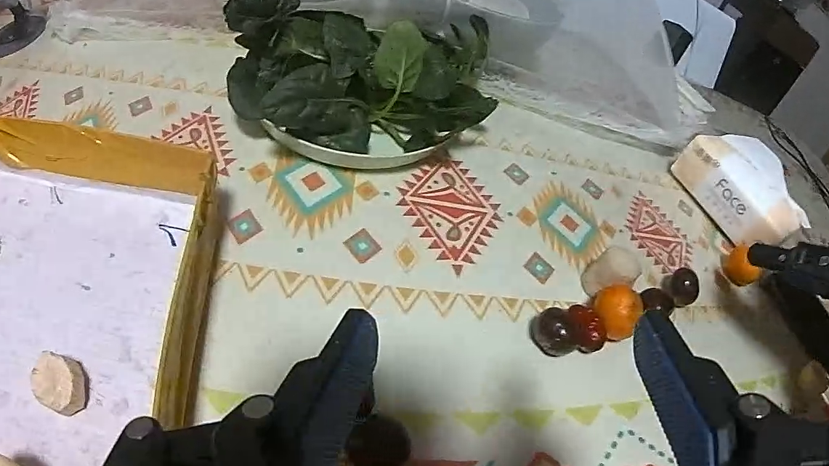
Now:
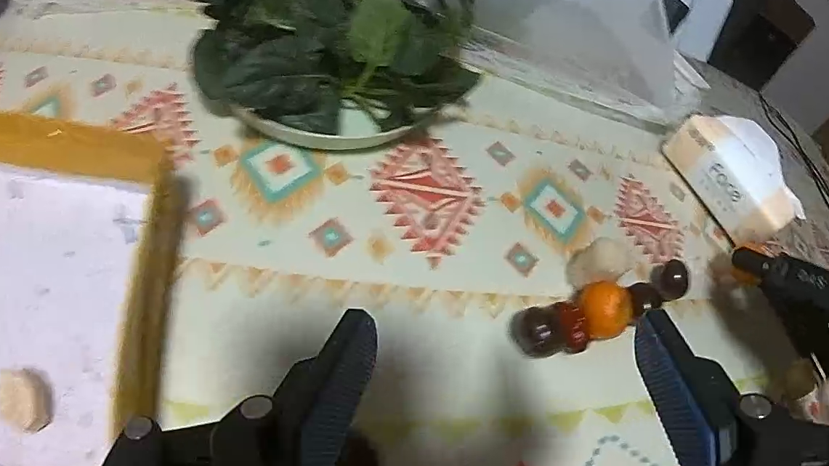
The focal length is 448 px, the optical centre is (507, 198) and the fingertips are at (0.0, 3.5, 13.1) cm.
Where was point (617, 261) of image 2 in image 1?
[629, 267]
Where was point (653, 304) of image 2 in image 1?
[664, 308]
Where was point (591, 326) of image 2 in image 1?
[606, 326]
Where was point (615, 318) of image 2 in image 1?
[629, 318]
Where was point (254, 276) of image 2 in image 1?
[291, 279]
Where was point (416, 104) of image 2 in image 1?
[438, 127]
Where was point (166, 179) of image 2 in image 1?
[209, 187]
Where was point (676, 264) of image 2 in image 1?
[686, 272]
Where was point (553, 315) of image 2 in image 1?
[569, 317]
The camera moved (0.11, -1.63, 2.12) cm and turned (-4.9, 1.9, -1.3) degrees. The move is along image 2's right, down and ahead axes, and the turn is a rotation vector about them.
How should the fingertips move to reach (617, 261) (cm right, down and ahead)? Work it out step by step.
In image 1: (629, 267)
Lens distortion: small
Corrected for the turn = (629, 267) rotated by (4.9, -1.9, 1.3) degrees = (611, 230)
Shift in y = 230 − 261 = -31 px
Pixels from centre = 230 − 198 = 32 px
Depth = (focal length × move down − pixels from centre × move ahead) / shift = (448 × (-1.63) − 32 × 2.12) / (-31) = (-730.24 − 67.84) / (-31) = -798.08 / (-31) = 25.7 cm
Right of the camera ≈ 6.5 cm
Down from the camera ≈ 3.8 cm
Offset = (right, down, depth) − fingertips = (6.5, 3.8, 25.7) − (0.0, 3.5, 13.1) = (6.5, 0.3, 12.6) cm
Would the fingertips close on that exact spot? no
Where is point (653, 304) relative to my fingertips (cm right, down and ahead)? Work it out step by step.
In image 1: (664, 308)
Lens distortion: small
Corrected for the turn = (664, 308) rotated by (4.9, -1.9, 1.3) degrees = (643, 270)
Shift in y = 270 − 304 = -34 px
Pixels from centre = 270 − 198 = 72 px
Depth = (focal length × move down − pixels from centre × move ahead) / shift = (448 × (-1.63) − 72 × 2.12) / (-34) = (-730.24 − 152.64) / (-34) = -882.88 / (-34) = 26.0 cm
Right of the camera ≈ 9.0 cm
Down from the camera ≈ 6.6 cm
Offset = (right, down, depth) − fingertips = (9.0, 6.6, 26.0) − (0.0, 3.5, 13.1) = (9.0, 3.1, 12.9) cm
Would the fingertips close on that exact spot? no
